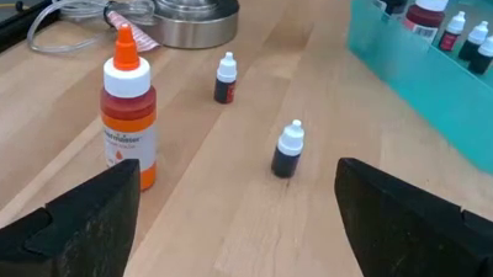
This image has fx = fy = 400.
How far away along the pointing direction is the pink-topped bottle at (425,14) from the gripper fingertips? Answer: 302 millimeters.
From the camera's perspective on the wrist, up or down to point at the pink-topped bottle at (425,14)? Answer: Up.
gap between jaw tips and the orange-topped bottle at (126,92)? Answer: 139 millimeters.
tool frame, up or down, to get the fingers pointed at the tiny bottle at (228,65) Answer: Down.
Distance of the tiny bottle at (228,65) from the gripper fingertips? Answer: 256 millimeters.
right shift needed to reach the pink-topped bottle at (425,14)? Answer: Yes.
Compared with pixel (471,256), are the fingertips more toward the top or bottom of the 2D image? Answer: Top.
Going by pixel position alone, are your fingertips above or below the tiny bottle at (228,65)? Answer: Below.
